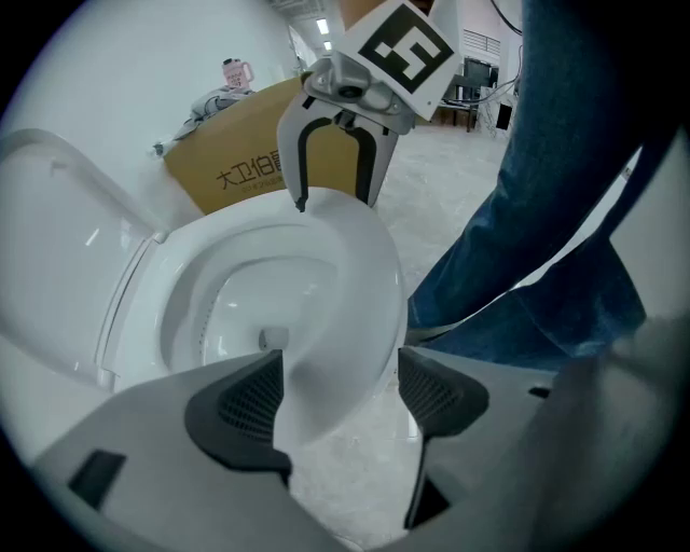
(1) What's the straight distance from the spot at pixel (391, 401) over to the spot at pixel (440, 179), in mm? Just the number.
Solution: 1320
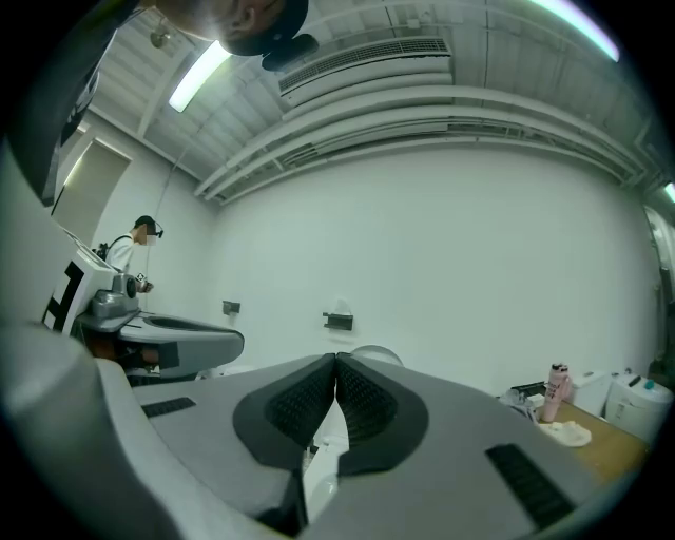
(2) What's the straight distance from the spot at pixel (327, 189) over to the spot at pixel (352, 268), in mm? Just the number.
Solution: 836
